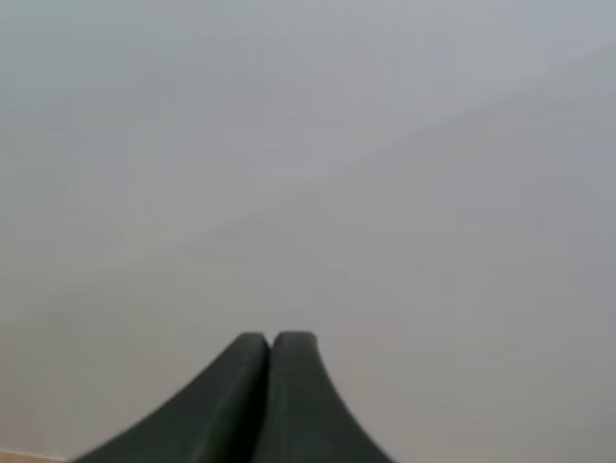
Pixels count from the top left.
In the depth comparison of the point at x=544, y=391 and the point at x=511, y=192, the closer one is the point at x=511, y=192.
Measured from the camera, the point at x=409, y=161 is 38.8cm away.
The depth of the point at x=615, y=38 is 33.4cm.
Comparing how far the point at x=596, y=14 and the point at x=446, y=263 are from the camera, the farther is the point at x=446, y=263.
